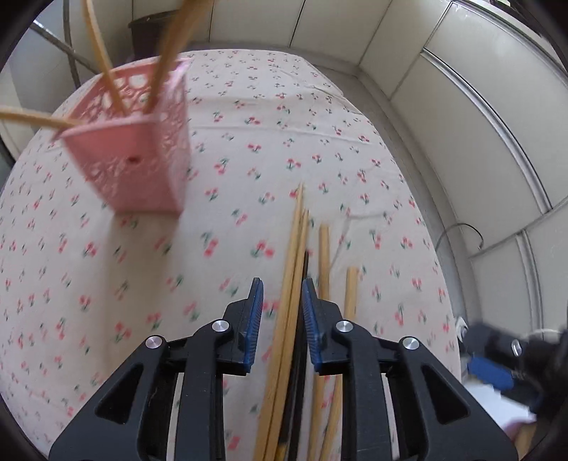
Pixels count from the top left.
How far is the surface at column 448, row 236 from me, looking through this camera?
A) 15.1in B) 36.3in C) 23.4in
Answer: C
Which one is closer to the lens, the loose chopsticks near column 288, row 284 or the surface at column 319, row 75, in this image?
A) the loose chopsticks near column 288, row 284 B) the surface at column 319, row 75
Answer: A
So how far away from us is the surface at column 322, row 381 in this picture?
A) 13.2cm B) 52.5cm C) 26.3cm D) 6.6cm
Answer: A
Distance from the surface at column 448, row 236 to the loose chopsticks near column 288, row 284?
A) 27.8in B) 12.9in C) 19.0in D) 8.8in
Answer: A
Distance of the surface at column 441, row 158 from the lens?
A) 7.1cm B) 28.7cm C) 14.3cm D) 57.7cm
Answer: D
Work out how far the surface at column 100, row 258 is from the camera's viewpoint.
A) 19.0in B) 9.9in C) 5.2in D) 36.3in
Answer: C
